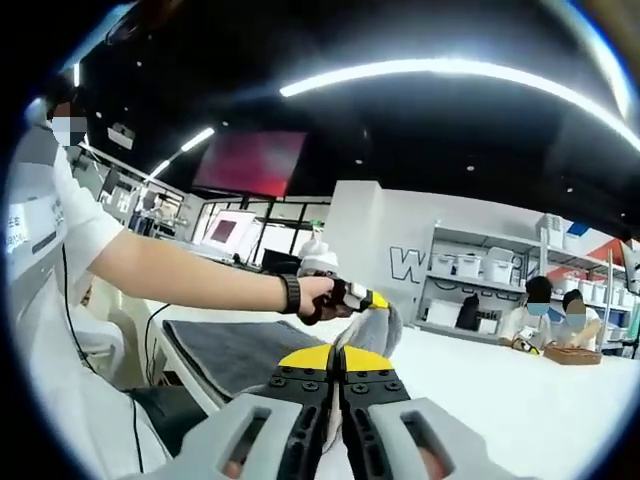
Query: Between the point at column 481, row 103 and the point at column 364, row 171, what's the distance, in metres? Answer in a sentence.
Result: It comes to 2.14 metres.
Query: Of the point at column 467, row 104 and the point at column 306, row 339, is the latter farther from the camera? Answer yes or no.
Result: No
Query: Between the point at column 474, row 172 and the point at column 423, row 225, which is further from where the shot was taken? Answer in a sentence.
Result: The point at column 423, row 225 lies farther out.
